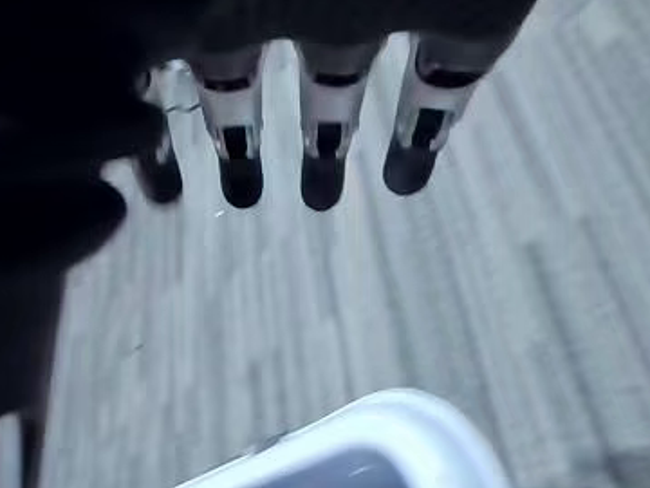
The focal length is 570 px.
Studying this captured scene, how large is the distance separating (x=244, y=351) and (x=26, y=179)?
1.096m

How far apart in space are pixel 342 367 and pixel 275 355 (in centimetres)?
16.8

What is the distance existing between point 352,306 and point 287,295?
0.165 metres

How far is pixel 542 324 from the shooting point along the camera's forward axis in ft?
2.489

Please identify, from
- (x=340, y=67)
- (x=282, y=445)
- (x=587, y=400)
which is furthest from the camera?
(x=587, y=400)

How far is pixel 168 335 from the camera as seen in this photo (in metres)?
1.336

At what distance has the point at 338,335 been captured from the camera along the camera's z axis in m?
0.973

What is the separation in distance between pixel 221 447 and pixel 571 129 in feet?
2.626

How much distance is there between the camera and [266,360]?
1.071 metres

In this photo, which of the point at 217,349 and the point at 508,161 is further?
the point at 217,349

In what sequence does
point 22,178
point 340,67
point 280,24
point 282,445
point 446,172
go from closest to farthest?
point 22,178
point 280,24
point 340,67
point 282,445
point 446,172

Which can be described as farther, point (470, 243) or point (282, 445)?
point (470, 243)

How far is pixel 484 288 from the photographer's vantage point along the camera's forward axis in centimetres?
82.6

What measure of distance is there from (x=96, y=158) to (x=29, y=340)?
0.039 m

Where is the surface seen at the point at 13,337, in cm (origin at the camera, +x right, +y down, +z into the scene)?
(-4.5, 1.3, 7.5)

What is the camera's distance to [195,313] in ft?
4.217

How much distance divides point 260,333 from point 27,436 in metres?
1.011

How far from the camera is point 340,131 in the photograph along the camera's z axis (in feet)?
0.584

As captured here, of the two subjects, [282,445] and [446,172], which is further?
[446,172]

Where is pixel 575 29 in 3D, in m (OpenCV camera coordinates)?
(0.326, -0.281, 0.858)

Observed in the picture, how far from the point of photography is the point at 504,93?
2.963 ft

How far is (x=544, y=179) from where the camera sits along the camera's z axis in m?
0.820

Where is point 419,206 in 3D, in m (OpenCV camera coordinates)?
(0.145, -0.056, 0.944)
